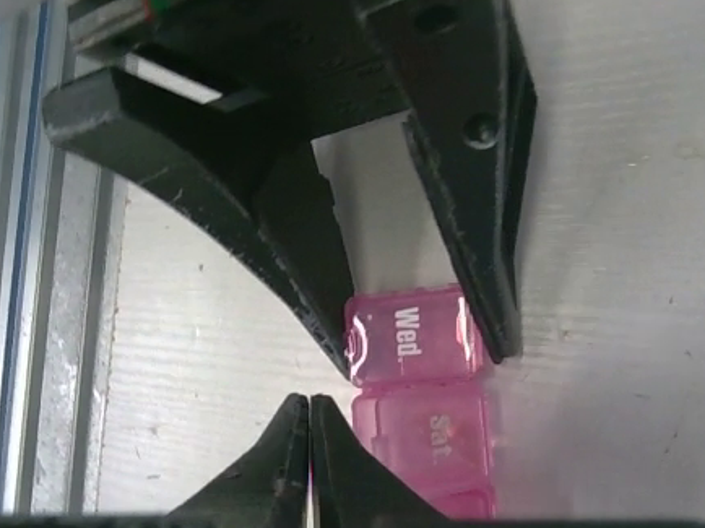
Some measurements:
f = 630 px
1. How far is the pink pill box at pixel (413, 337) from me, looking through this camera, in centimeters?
18.4 cm.
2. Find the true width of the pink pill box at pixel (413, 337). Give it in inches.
1.0 in or so.
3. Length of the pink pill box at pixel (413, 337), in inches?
About 1.5 in, I think.
